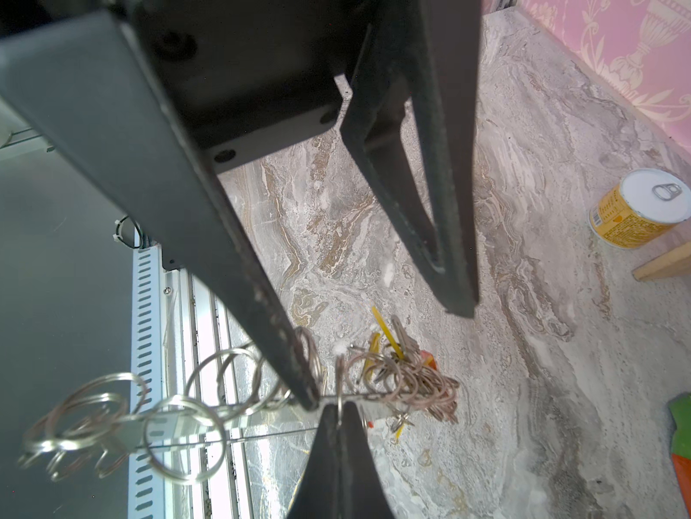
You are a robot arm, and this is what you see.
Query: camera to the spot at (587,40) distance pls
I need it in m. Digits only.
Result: 0.554
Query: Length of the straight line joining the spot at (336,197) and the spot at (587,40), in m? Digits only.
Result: 0.566
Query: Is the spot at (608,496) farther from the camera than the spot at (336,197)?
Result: no
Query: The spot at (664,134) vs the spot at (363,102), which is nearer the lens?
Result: spot at (363,102)
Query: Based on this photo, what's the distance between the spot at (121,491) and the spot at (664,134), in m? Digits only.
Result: 0.891
